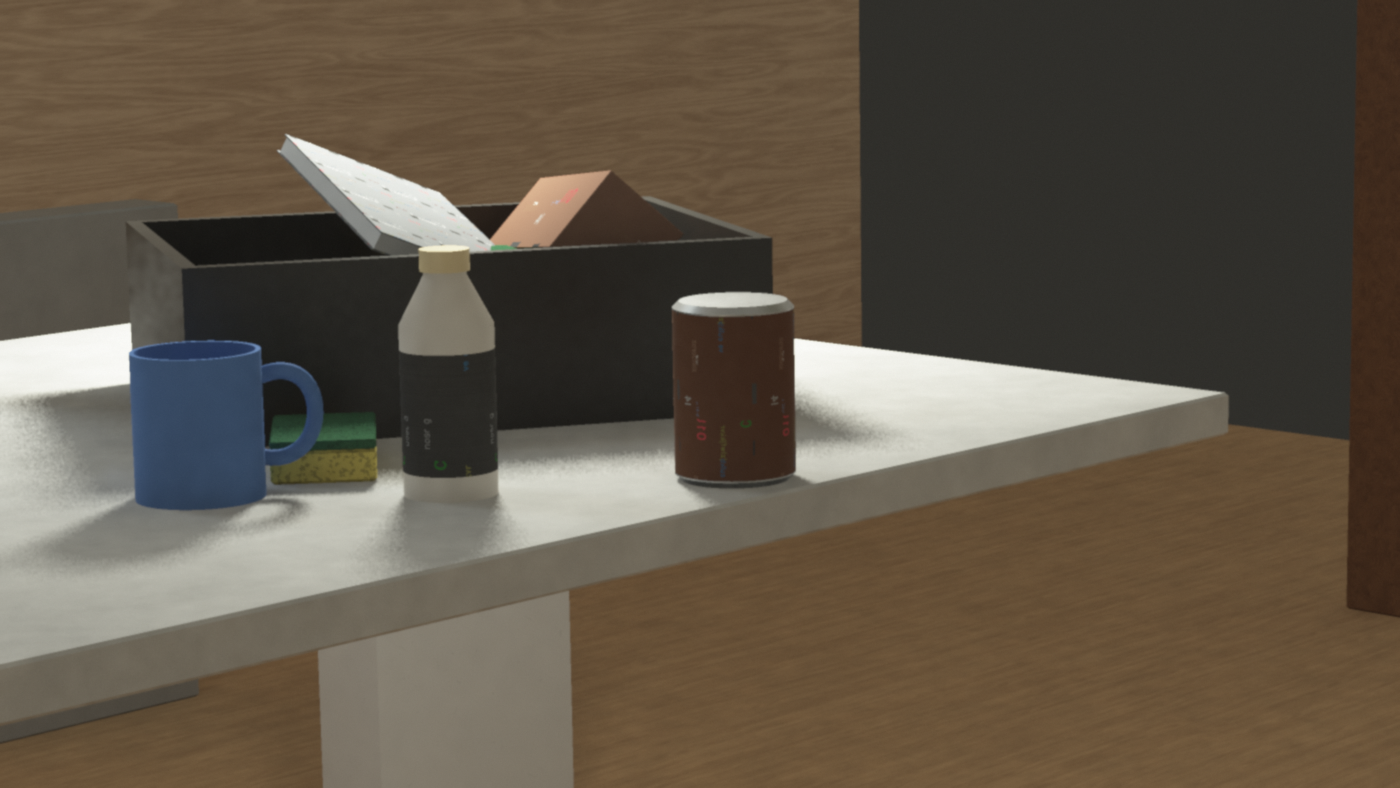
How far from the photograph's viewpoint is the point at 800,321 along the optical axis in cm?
727.1

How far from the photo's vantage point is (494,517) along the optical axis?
181.1 cm

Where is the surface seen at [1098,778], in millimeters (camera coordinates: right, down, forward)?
(559, 540, 4396)

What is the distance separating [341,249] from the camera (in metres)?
2.34

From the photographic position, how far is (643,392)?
2.12 m

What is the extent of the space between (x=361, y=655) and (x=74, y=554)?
197.6 cm

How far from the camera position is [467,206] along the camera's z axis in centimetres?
235.9

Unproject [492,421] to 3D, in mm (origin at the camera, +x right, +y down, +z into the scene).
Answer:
(-124, 16, 1865)

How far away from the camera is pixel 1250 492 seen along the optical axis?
6366mm

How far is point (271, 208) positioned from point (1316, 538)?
2.07 m

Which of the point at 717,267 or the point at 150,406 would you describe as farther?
the point at 717,267

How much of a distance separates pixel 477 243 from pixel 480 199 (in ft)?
13.78

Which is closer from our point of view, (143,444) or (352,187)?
(143,444)

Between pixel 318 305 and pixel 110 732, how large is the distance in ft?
9.21

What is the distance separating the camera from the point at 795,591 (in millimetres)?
5562

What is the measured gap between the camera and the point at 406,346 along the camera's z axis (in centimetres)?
185.0
